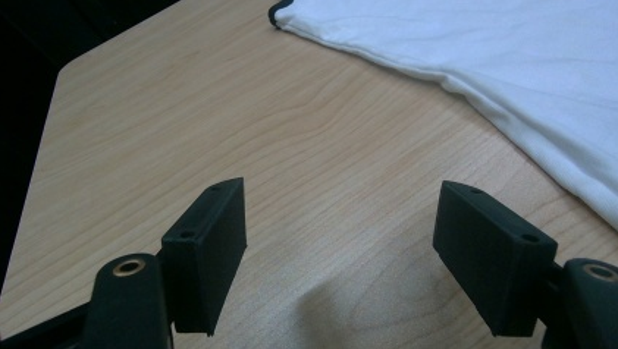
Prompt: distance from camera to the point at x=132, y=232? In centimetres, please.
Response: roughly 17.0 centimetres

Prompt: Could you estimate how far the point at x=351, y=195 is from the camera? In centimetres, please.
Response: roughly 13.9 centimetres

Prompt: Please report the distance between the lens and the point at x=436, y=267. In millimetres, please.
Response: roughly 108 millimetres

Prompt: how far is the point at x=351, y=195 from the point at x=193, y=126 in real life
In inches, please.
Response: roughly 5.2 inches

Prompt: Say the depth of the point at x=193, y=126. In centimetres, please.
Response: roughly 21.8 centimetres

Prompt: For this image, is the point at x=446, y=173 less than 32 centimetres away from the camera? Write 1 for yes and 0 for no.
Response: 1

